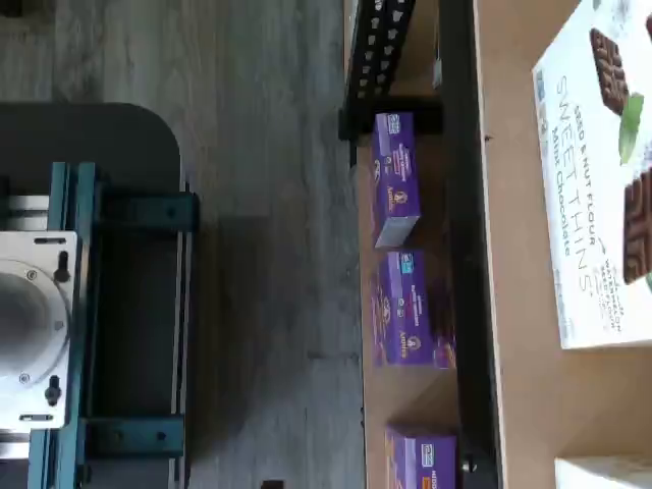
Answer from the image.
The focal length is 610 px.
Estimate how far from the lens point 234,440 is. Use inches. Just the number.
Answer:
38.6
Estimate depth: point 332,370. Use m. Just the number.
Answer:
1.010
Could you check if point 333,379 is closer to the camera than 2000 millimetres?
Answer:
Yes
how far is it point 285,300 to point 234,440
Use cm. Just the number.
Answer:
23.7
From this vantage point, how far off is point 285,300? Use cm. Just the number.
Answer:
102.9
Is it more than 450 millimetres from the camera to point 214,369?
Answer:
Yes
